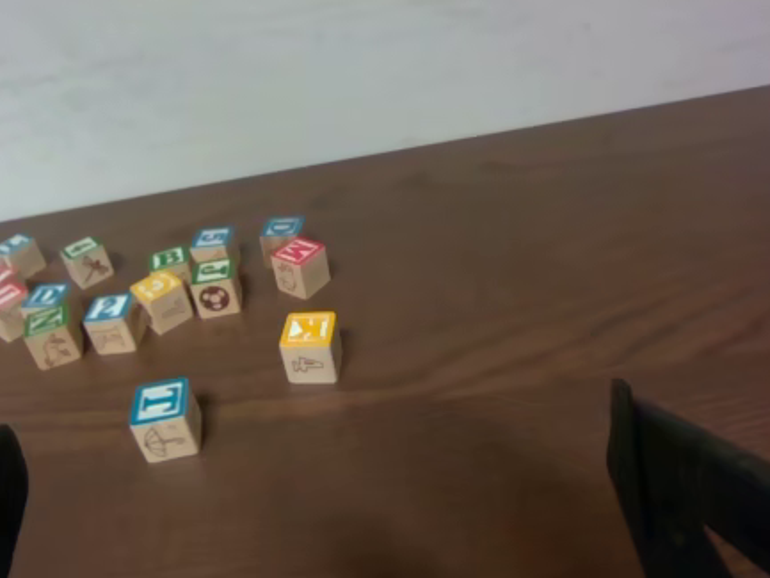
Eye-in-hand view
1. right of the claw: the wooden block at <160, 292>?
no
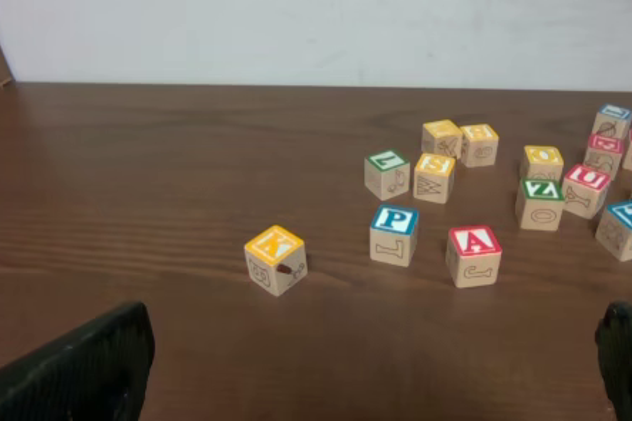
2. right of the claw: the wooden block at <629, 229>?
yes
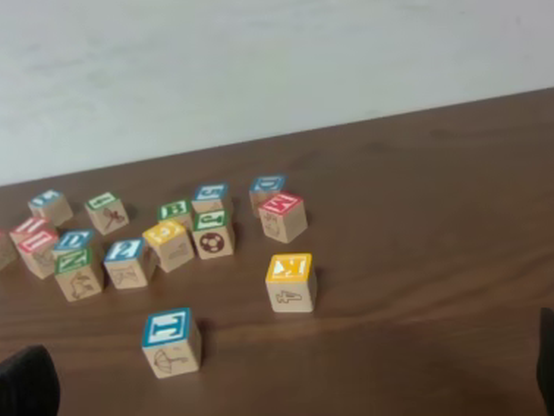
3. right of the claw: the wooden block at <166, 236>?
no
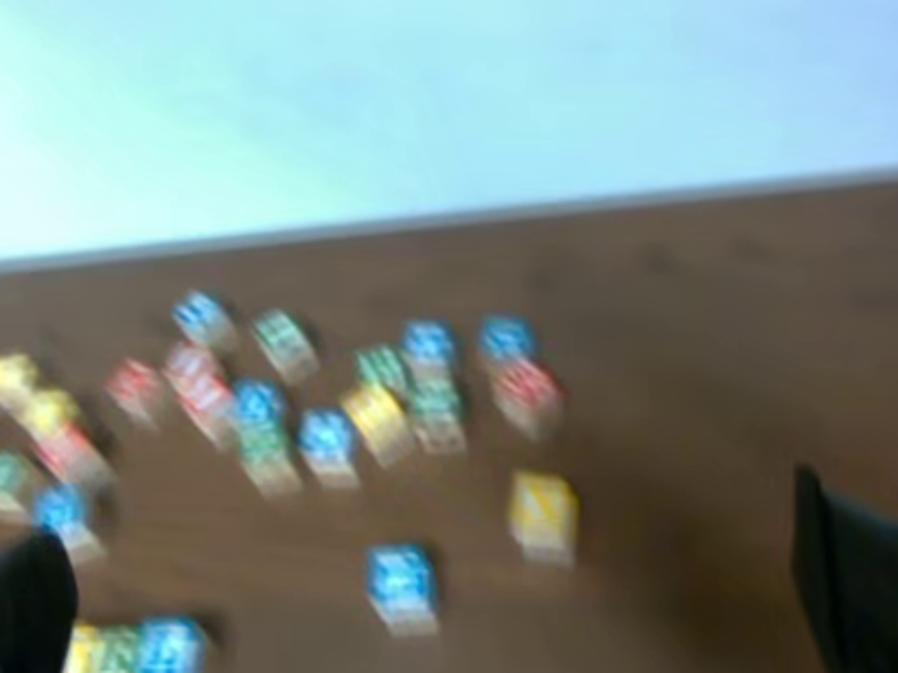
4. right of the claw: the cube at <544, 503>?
yes
